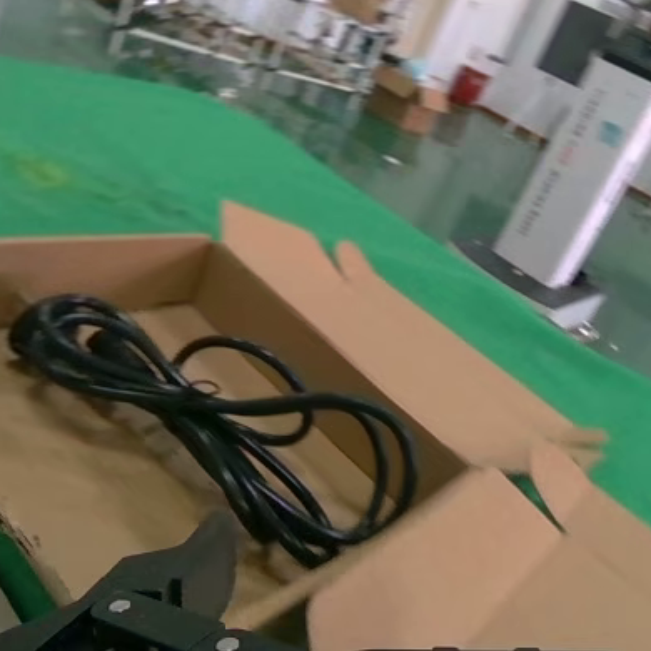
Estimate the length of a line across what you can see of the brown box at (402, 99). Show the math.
Physical size ≈ 58.3 cm
Edge pixels: (375, 86), (437, 117)
Size in pixels = √((437 - 375)² + (117 - 86)²) = 69 px
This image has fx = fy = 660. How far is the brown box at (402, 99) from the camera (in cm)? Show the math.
Distance from the camera = focal length · physical size / size in pixels = 660 · 58.3 / 69 = 557.7 cm
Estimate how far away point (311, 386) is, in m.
0.406
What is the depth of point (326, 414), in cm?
40.0
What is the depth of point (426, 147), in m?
5.186
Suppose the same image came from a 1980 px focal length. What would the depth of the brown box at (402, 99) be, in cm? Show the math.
Distance from the camera = focal length · physical size / size in pixels = 1980 · 58.3 / 69 = 1673.0 cm
